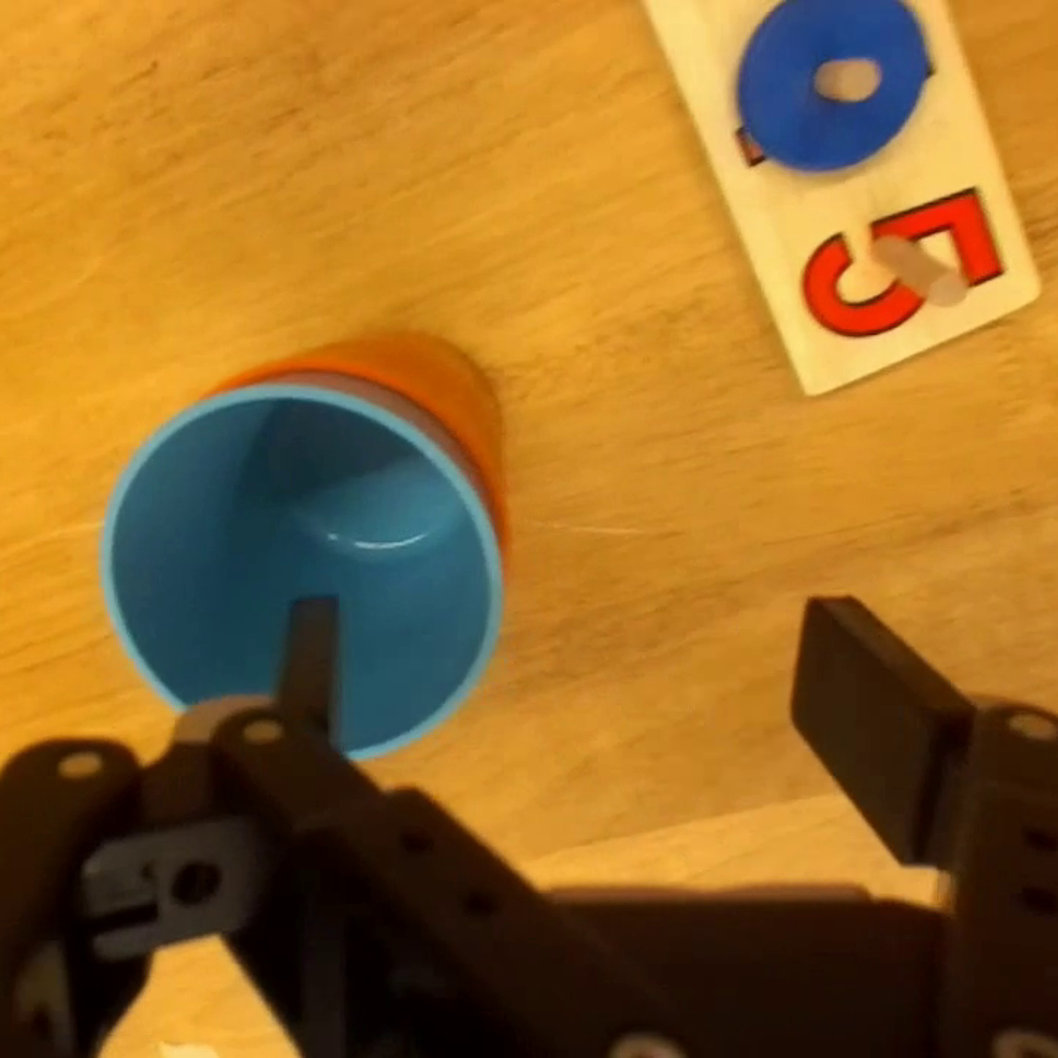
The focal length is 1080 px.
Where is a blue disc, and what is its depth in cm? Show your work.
Position in the image: (820, 134)
Edge pixels: (738, 85), (923, 85)
Size in the image = 923 - 738 = 185 px
Real size ≈ 3.8 cm
Distance from the camera = focal length * real size / size in the image = 1080 * 3.8 / 185 = 22.2 cm
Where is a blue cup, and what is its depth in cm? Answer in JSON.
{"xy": [299, 494], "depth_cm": 29.7}
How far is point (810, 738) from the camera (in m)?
0.162
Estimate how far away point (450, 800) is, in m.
0.342
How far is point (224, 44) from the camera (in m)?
0.270
